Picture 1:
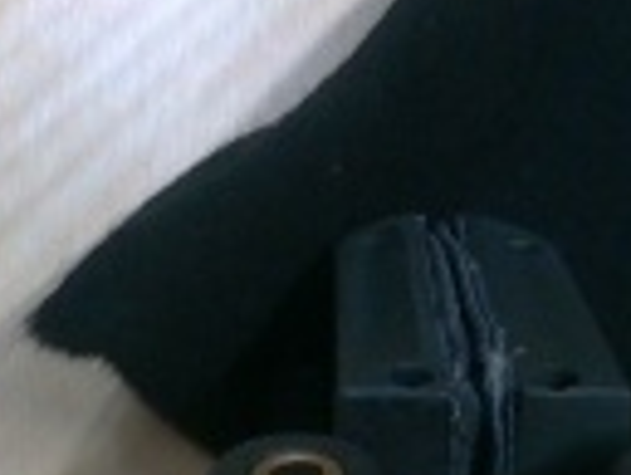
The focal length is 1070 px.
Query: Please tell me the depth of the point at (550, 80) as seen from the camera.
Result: approximately 11.7 centimetres
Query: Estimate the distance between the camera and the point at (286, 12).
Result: approximately 13.0 centimetres
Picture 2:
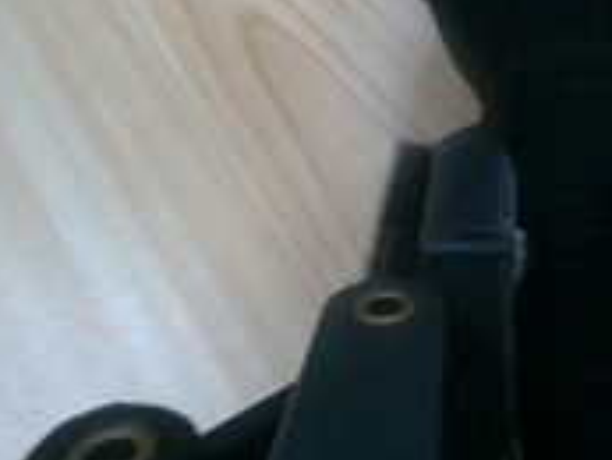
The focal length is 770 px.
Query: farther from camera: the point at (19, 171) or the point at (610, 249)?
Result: the point at (19, 171)
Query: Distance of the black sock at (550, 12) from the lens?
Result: approximately 8.6 centimetres
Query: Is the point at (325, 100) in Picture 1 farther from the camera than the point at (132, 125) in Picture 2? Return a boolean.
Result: false
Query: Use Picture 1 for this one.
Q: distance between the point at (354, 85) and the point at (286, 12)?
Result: approximately 1.7 centimetres
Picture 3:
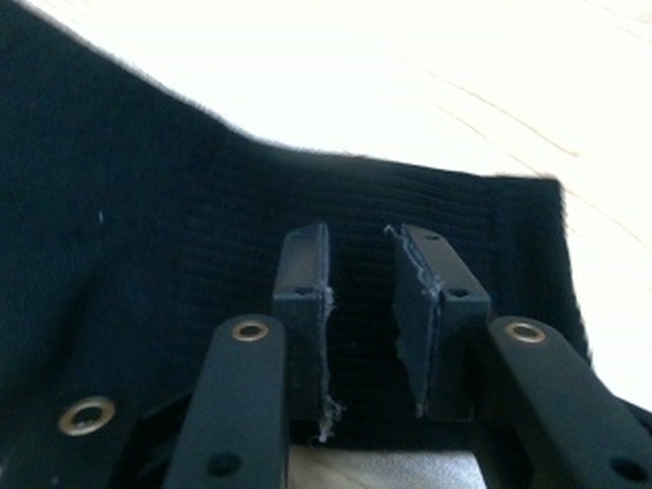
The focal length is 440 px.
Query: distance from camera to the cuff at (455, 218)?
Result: approximately 11.4 centimetres
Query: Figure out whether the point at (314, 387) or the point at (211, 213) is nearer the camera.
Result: the point at (314, 387)
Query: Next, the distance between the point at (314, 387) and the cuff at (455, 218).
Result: approximately 6.2 centimetres
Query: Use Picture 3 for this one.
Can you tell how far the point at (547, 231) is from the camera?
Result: approximately 11.8 centimetres
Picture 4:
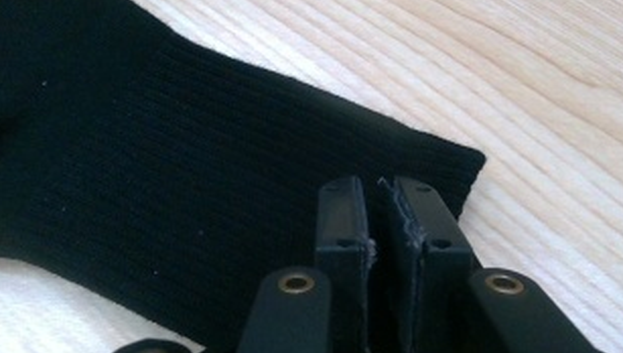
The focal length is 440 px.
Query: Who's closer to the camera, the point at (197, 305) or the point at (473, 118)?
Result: the point at (197, 305)
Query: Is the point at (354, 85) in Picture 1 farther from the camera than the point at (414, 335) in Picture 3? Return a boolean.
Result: true
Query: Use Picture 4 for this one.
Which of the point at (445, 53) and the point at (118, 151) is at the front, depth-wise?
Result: the point at (118, 151)
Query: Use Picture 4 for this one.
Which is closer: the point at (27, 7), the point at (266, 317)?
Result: the point at (266, 317)
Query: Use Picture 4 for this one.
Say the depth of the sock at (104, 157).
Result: approximately 11.9 centimetres
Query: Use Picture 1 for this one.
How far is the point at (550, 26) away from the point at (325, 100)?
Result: approximately 2.7 centimetres
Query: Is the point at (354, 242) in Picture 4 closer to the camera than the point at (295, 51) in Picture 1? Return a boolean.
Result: true
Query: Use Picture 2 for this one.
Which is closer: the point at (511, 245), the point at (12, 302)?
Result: the point at (511, 245)
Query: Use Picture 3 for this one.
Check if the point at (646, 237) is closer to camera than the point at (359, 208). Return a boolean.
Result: false
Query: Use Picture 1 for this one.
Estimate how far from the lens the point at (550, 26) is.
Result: approximately 12.0 centimetres
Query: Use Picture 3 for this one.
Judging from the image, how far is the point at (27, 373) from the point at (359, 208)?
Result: approximately 7.7 centimetres
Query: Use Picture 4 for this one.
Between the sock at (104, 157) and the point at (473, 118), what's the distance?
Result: approximately 10.8 centimetres
